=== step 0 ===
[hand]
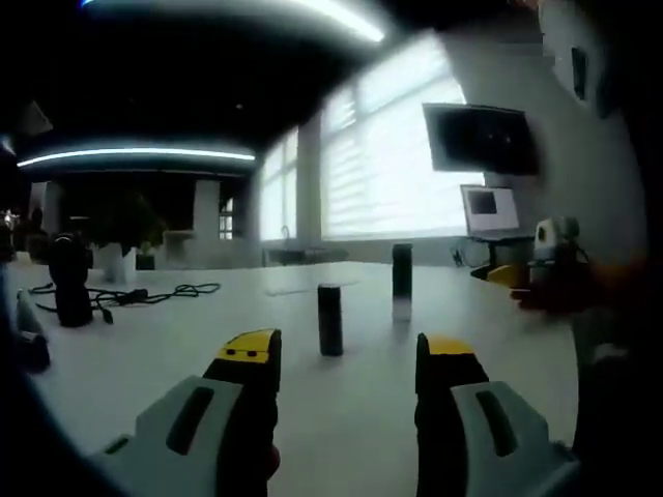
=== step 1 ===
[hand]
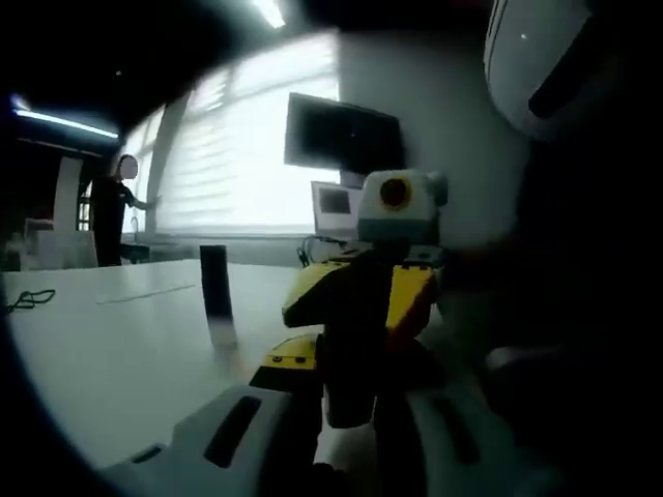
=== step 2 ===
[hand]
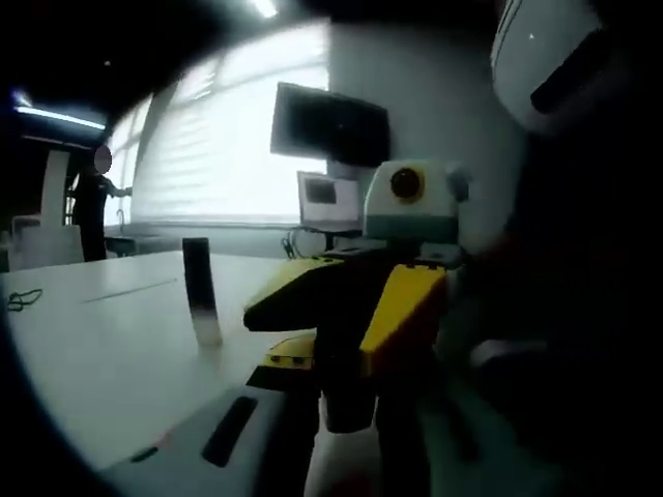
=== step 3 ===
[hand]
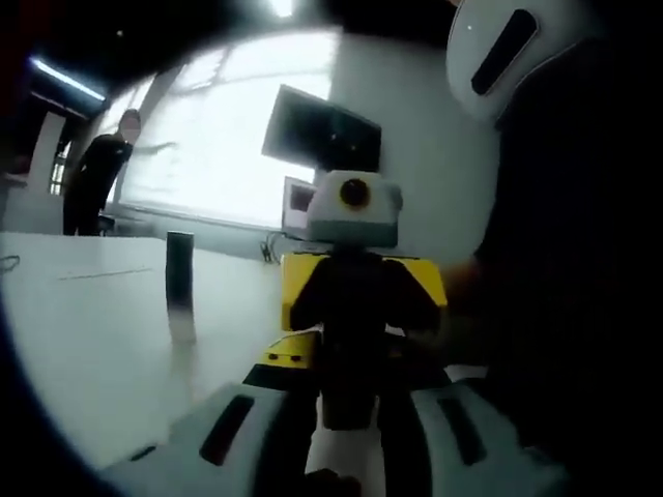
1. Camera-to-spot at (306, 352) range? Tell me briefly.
I'd say 8.8 centimeters.
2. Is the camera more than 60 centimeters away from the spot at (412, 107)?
yep
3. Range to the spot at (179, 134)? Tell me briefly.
134.9 centimeters from the camera.
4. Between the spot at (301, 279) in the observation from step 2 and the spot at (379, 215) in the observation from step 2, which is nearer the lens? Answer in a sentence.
The spot at (301, 279) in the observation from step 2 is the nearer one.
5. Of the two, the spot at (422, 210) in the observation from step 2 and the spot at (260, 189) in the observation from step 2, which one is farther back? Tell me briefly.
the spot at (260, 189) in the observation from step 2
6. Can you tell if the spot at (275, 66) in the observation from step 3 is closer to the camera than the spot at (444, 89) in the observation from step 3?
nope
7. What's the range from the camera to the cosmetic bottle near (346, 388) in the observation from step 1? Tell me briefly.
About 9.7 centimeters.
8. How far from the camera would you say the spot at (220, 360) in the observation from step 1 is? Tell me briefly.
It's roughly 19.0 centimeters from the lens.
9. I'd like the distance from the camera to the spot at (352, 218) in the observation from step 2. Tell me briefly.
112.7 centimeters from the camera.
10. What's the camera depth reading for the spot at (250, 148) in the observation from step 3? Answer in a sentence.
The spot at (250, 148) in the observation from step 3 sits about 127.2 centimeters away.
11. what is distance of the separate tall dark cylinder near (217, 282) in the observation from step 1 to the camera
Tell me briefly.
Roughly 21.3 centimeters from the viewpoint.
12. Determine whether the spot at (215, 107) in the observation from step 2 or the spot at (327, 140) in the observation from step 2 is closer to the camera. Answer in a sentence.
I'd say the spot at (327, 140) in the observation from step 2.
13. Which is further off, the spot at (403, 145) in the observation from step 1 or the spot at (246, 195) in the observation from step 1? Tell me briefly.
Farther: the spot at (246, 195) in the observation from step 1
